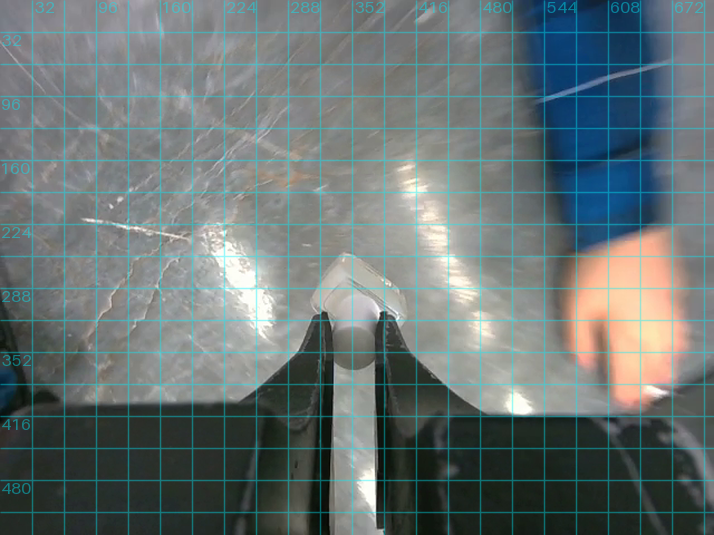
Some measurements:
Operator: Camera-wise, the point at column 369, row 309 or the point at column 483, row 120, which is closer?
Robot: the point at column 369, row 309
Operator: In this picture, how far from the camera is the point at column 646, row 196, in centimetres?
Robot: 27.8cm
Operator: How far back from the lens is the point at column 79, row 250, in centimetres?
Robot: 28.0cm
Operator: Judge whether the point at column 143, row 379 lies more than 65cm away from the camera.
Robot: no
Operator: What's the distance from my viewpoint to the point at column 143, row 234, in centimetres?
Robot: 28.4cm
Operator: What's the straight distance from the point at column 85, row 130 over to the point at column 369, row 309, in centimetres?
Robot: 23.0cm
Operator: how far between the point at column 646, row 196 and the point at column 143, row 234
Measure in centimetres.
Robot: 32.6cm
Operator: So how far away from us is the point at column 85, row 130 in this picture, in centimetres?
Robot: 26.6cm
